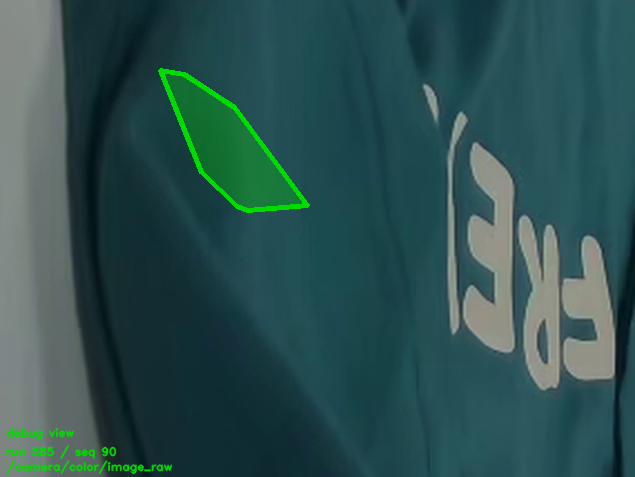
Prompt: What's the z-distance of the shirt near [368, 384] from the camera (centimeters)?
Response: 27.6cm

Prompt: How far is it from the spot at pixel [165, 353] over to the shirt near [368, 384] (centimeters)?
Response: 7.0cm

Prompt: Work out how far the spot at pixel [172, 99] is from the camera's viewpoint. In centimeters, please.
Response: 21.8cm

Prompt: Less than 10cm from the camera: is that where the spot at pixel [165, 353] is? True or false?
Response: false

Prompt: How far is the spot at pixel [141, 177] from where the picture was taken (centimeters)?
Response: 21.4cm

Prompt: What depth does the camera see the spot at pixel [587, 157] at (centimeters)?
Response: 45.4cm

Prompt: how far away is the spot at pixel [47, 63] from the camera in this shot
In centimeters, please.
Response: 21.4cm

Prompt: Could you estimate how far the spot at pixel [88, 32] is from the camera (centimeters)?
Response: 21.7cm

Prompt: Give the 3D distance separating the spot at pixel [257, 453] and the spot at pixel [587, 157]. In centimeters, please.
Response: 26.1cm

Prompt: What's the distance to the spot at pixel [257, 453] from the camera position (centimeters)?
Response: 22.1cm

